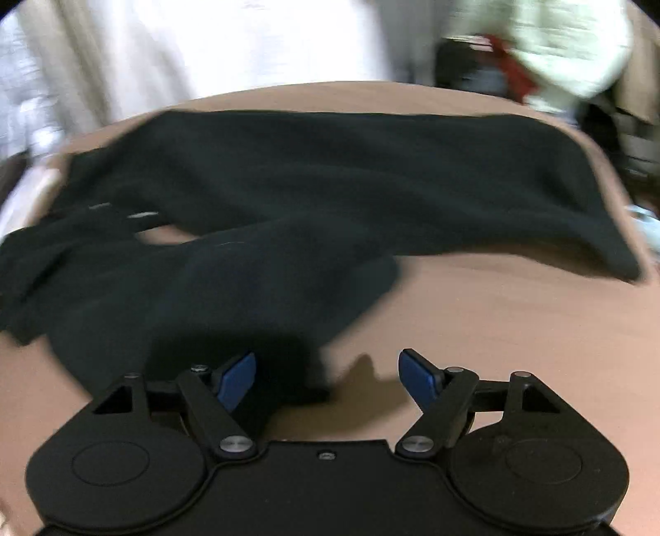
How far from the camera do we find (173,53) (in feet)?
1.604

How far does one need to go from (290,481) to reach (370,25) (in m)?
0.855

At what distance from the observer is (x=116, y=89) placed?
0.617m

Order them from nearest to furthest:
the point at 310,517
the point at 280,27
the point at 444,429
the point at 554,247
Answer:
the point at 310,517 < the point at 444,429 < the point at 554,247 < the point at 280,27

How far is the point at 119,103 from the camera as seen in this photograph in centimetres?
65.6

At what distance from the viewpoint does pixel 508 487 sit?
0.039 m

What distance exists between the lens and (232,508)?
0.039 meters

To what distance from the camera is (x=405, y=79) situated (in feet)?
2.213

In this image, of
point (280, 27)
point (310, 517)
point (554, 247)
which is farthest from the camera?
point (280, 27)

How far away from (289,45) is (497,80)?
507 millimetres

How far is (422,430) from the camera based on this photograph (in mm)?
62

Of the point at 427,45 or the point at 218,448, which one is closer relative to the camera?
the point at 218,448

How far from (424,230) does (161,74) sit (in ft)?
2.387

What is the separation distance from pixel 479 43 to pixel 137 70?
0.871 metres

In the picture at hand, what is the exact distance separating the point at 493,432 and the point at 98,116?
1.432 meters

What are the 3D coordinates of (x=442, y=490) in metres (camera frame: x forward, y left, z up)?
(0.043, -0.020, -0.037)

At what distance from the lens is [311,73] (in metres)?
0.560

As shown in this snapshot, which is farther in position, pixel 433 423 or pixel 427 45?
pixel 427 45

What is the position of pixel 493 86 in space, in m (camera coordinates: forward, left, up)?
(0.572, -0.413, 0.491)

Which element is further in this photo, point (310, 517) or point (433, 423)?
point (433, 423)

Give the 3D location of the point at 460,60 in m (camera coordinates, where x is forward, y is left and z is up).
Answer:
(0.558, -0.323, 0.545)

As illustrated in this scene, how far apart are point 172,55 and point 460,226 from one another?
0.708 meters

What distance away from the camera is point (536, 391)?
73mm
